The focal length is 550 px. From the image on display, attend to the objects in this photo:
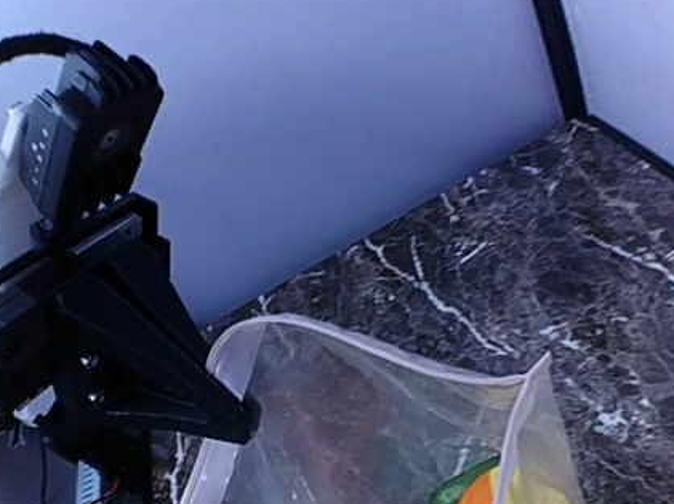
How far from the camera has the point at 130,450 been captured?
0.604 m

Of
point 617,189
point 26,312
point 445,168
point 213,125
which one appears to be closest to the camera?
point 26,312

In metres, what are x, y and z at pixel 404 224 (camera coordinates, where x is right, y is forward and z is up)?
(0.088, 0.712, 0.036)

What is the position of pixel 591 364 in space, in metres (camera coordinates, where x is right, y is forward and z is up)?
(0.230, 0.453, -0.100)

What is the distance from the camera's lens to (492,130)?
748 mm

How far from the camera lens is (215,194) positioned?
2.259 feet

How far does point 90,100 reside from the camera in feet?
0.435

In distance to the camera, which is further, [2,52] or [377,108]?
[377,108]

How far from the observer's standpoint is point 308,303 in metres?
0.684

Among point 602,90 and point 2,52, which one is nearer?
point 2,52

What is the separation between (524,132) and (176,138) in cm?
48.6

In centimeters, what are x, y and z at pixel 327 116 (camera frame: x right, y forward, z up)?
(-1.2, 67.5, 17.0)

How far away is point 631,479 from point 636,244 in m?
0.257

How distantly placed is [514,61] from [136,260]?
65.6 centimetres

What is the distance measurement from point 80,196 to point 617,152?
64.8 cm

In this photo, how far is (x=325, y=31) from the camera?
24.36 inches

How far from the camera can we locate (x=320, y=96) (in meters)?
0.659

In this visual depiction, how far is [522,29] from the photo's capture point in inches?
26.74

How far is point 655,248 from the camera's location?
0.502 metres

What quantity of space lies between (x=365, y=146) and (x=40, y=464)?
0.649 metres

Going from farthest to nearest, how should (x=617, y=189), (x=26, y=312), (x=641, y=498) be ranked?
(x=617, y=189) > (x=641, y=498) > (x=26, y=312)

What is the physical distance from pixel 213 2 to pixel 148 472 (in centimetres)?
55.0

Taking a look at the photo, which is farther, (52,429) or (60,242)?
(52,429)
